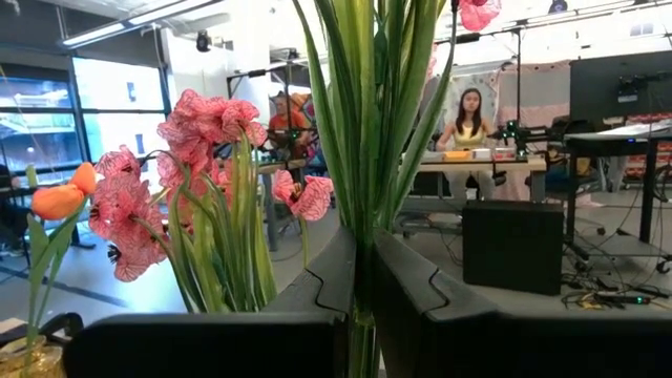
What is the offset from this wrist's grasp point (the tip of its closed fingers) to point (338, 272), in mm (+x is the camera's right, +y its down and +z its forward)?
(-10, 0, -36)

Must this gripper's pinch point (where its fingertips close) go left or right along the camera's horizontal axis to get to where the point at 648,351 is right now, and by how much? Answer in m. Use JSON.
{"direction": "right", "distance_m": 0.022}

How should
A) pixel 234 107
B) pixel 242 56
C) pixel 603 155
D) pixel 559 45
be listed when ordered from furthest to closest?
pixel 242 56 → pixel 559 45 → pixel 603 155 → pixel 234 107

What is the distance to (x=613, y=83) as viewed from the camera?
2400 millimetres

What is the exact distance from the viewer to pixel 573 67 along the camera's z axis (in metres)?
2.42

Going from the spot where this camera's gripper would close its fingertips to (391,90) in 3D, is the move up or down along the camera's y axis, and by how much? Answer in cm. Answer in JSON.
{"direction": "up", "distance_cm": 4.8}

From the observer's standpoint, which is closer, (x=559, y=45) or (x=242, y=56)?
(x=559, y=45)

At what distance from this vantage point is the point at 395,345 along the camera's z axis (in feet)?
0.24

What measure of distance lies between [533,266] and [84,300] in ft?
10.73

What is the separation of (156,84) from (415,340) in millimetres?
5907

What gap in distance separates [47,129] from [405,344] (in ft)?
16.82

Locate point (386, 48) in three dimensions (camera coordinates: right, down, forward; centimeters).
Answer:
(1.6, -4.2, 10.4)

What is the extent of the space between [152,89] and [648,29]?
6.08m

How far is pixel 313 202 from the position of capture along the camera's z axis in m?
0.15

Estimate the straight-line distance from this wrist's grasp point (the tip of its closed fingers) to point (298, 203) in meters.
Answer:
0.05

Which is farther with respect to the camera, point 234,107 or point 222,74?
point 222,74

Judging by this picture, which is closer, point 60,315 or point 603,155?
point 60,315

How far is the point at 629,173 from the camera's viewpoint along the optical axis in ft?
12.81

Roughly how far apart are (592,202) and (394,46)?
180.12 inches

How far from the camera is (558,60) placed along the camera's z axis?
3.49 metres

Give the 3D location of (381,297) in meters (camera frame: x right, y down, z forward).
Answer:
(0.012, 0.027, 0.084)

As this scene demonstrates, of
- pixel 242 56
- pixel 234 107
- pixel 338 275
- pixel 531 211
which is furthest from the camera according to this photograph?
pixel 242 56

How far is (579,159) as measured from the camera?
277.9 cm

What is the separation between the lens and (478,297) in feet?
0.21

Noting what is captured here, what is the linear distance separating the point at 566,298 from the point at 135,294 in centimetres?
307.3

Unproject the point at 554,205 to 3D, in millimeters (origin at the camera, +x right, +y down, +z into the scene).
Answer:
(1505, 130, 2300)

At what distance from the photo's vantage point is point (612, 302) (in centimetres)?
210.5
